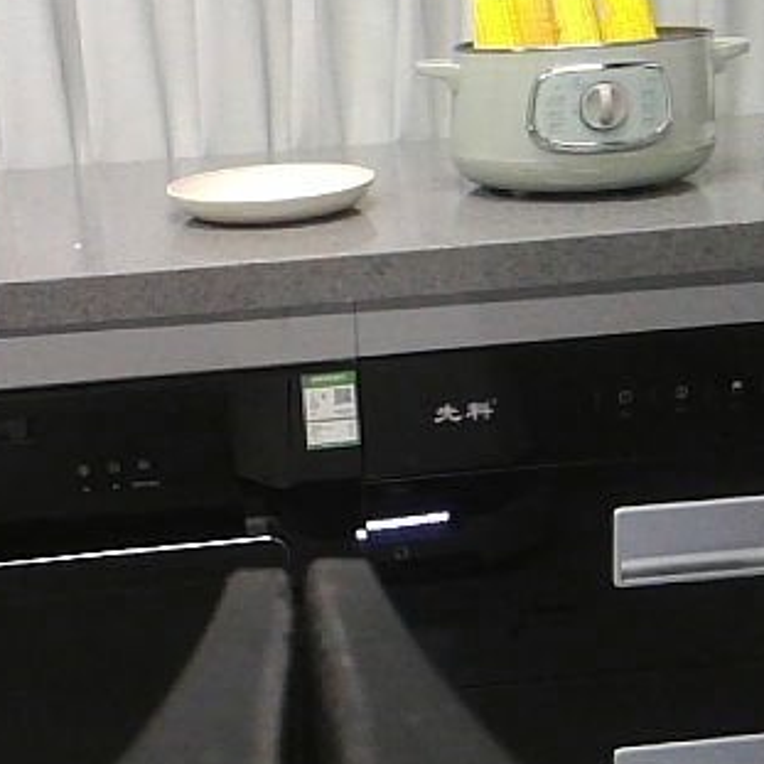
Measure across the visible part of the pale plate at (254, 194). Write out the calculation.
Real size ≈ 17.2 cm
Edges: (176, 200), (367, 187)
Apparent size = √((367 - 176)² + (200 - 187)²) = 191 px
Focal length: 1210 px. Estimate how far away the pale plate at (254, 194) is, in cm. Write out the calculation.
Distance from the camera = focal length · real size / apparent size = 1210 · 17.2 / 191 = 109.0 cm
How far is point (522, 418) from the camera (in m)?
1.015
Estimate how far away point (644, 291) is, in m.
0.987
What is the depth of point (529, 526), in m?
1.044
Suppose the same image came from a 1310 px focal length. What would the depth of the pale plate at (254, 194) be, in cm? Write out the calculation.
Distance from the camera = focal length · real size / apparent size = 1310 · 17.2 / 191 = 118.0 cm
